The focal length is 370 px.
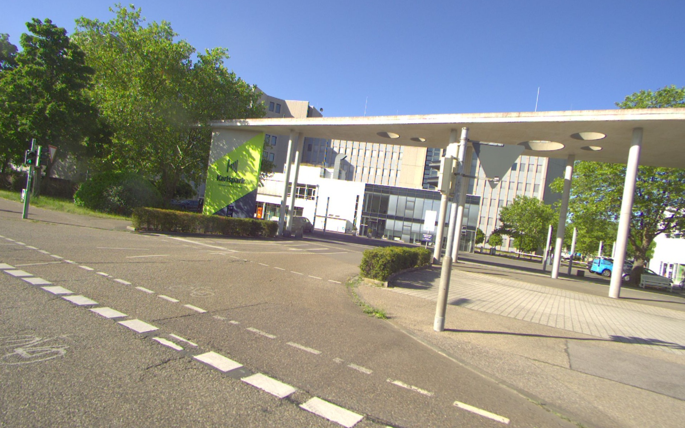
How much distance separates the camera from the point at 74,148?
906 inches

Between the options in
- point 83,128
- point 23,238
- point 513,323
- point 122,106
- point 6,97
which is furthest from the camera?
point 122,106

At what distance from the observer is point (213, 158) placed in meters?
31.6

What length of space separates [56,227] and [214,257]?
7.98m

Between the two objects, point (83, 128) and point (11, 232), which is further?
point (83, 128)

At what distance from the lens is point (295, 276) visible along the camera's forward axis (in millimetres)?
10562

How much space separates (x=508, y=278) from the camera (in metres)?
19.3

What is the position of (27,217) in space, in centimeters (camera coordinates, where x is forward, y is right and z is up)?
(1571, -1347, -14)

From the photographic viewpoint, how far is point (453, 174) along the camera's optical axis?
253 inches

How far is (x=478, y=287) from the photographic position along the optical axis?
13989 millimetres

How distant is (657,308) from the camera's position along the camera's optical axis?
1559cm

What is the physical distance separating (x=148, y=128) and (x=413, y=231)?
121 feet

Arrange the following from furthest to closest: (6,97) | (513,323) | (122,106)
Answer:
(122,106), (6,97), (513,323)

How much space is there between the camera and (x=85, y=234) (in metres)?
13.6

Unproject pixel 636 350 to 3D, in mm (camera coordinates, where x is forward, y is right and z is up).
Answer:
(6668, 5309, -2382)

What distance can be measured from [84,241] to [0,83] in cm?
1971

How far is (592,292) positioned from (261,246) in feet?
54.9

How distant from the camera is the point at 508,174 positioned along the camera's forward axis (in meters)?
6.41

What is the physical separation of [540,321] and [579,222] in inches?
1020

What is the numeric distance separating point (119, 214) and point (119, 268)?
63.6 ft

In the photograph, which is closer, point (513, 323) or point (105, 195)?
point (513, 323)

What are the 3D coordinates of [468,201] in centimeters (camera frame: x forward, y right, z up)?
(5333, 1806, 172)

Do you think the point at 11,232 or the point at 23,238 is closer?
the point at 23,238
